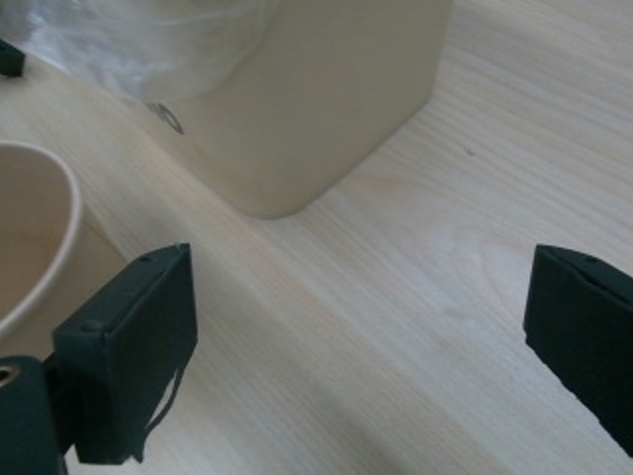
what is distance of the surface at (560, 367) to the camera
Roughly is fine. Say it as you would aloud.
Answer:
eighty-five millimetres
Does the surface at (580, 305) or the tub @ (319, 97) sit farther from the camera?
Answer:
the tub @ (319, 97)
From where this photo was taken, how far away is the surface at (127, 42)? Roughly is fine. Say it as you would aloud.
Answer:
one hundred twenty-seven millimetres
